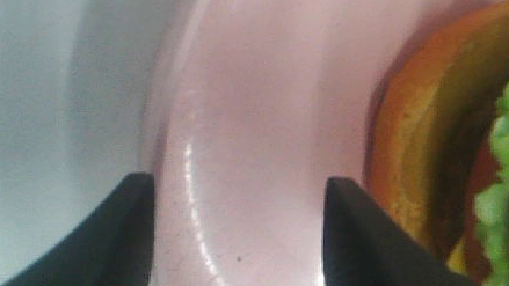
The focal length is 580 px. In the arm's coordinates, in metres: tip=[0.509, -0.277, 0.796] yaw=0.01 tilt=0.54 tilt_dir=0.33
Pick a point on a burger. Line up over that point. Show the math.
Burger: pixel (507, 170)
Going straight down, the gripper lands at: (179, 166)
Gap right in the picture: about 0.075 m
Gap up in the picture: about -0.002 m
Picture right, in the arm's axes = (cos(yaw), sin(yaw)) = (cos(0.01), sin(0.01)) = (1.000, 0.010)
Picture up, in the arm's axes = (-sin(yaw), cos(yaw)) = (-0.010, 1.000)
Move = gap right * picture right + gap up * picture up = 0.075 * (1.000, 0.010) + (-0.002) * (-0.010, 1.000) = (0.075, -0.001) m
Target = tip + move = (0.509, -0.277) + (0.075, -0.001) = (0.584, -0.278) m
Distance to move = sqrt(0.075^2 + (-0.001)^2) = 0.075 m
Lined up before the move (within 0.02 m)? 0.075 >= 0.02, so no
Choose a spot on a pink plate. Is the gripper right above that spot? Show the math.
Pink plate: pixel (304, 77)
Going straight down, the gripper lands at: (179, 166)
Gap right in the picture: about 0.040 m
Gap up in the picture: about 0.020 m
Picture right, in the arm's axes = (cos(yaw), sin(yaw)) = (cos(0.01), sin(0.01)) = (1.000, 0.010)
Picture up, in the arm's axes = (-sin(yaw), cos(yaw)) = (-0.010, 1.000)
Move = gap right * picture right + gap up * picture up = 0.040 * (1.000, 0.010) + 0.020 * (-0.010, 1.000) = (0.040, 0.020) m
Target = tip + move = (0.509, -0.277) + (0.040, 0.020) = (0.549, -0.257) m
Distance to move = sqrt(0.040^2 + 0.020^2) = 0.045 m
Lined up (within 0.02 m)? 0.045 >= 0.02, so no
